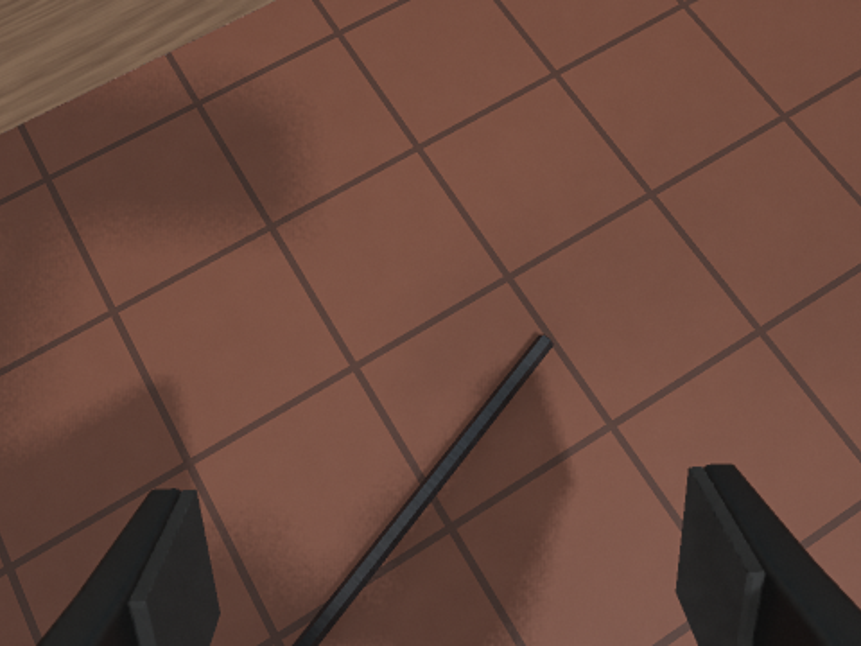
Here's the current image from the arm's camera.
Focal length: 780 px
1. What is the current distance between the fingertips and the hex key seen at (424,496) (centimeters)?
Approximately 4.0 centimetres.
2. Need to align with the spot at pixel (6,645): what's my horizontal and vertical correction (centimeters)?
7.6 centimetres to the left; 3.9 centimetres down.
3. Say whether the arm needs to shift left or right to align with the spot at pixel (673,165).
Right.
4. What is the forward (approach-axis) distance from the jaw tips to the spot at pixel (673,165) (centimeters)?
Approximately 8.2 centimetres.
